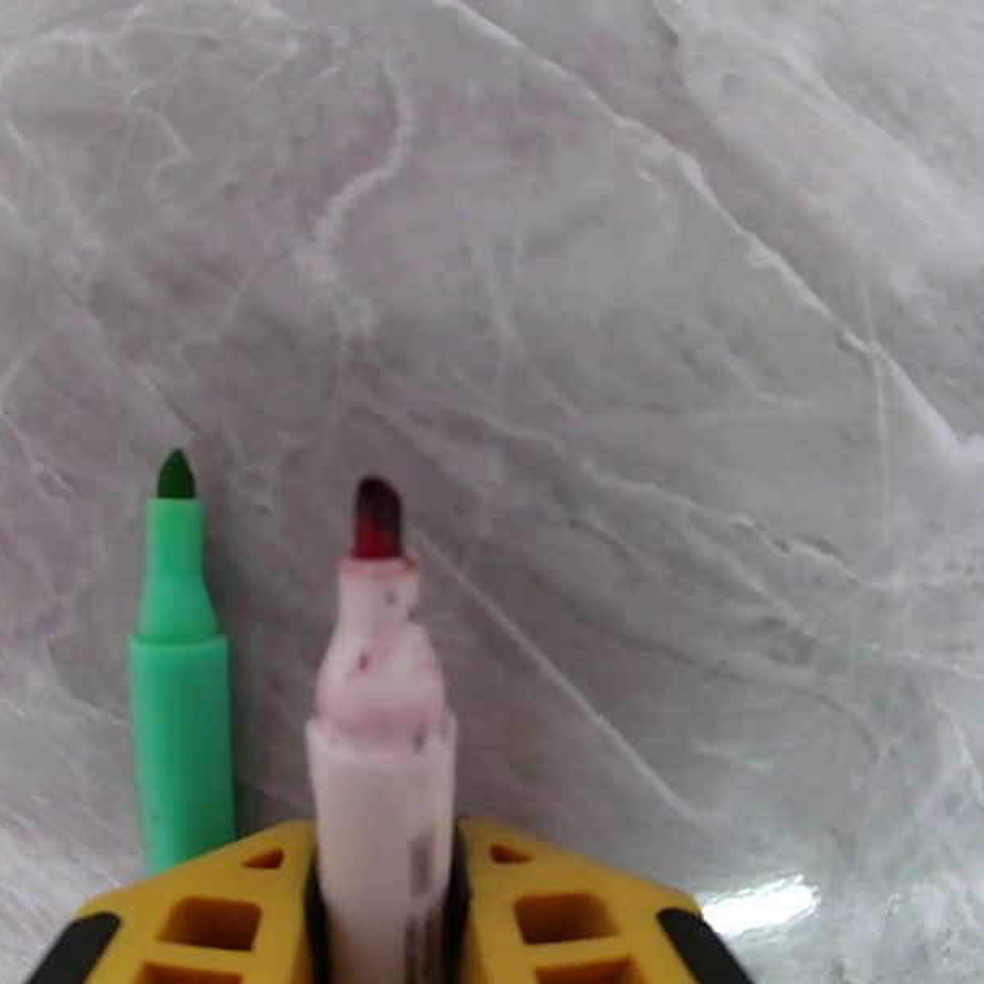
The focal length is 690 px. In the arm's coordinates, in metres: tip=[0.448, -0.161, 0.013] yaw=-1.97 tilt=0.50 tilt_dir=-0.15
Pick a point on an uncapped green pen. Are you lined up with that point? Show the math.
Uncapped green pen: at (180, 712)
Where the gripper would land: (409, 845)
Error right in the image ≈ -0.031 m
Error up in the image ≈ 0.020 m
Image right, in the arm's axes = (cos(yaw), sin(yaw)) = (cos(-1.97), sin(-1.97)) = (-0.389, -0.921)
Image up, in the arm's axes = (-sin(yaw), cos(yaw)) = (0.921, -0.389)
Move = error right · image right + error up · image up = -0.031 · (-0.389, -0.921) + 0.020 · (0.921, -0.389) = (0.030, 0.021) m
New position = tip + move = (0.448, -0.161) + (0.030, 0.021) = (0.478, -0.140) m
Distance to move = √(0.030² + 0.021²) = 0.037 m
Lined up (within 0.02 m)? 0.037 ≥ 0.02, so no
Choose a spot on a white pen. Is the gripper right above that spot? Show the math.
White pen: at (381, 761)
Where the gripper would land: (409, 845)
Error right in the image ≈ 0.000 m
Error up in the image ≈ 0.024 m
Image right, in the arm's axes = (cos(yaw), sin(yaw)) = (cos(-1.97), sin(-1.97)) = (-0.389, -0.921)
Image up, in the arm's axes = (-sin(yaw), cos(yaw)) = (0.921, -0.389)
Move = error right · image right + error up · image up = 0.000 · (-0.389, -0.921) + 0.024 · (0.921, -0.389) = (0.022, -0.009) m
New position = tip + move = (0.448, -0.161) + (0.022, -0.009) = (0.470, -0.170) m
Distance to move = √(0.022² + (-0.009)²) = 0.024 m
Lined up (within 0.02 m)? 0.024 ≥ 0.02, so no
